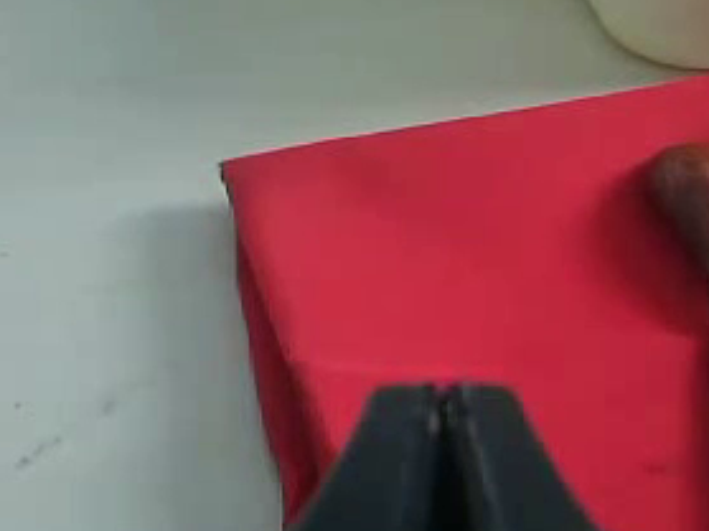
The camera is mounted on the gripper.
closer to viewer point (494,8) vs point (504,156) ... Point (504,156)
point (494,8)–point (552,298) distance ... 22.7 cm
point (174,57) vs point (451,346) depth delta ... 18.4 cm
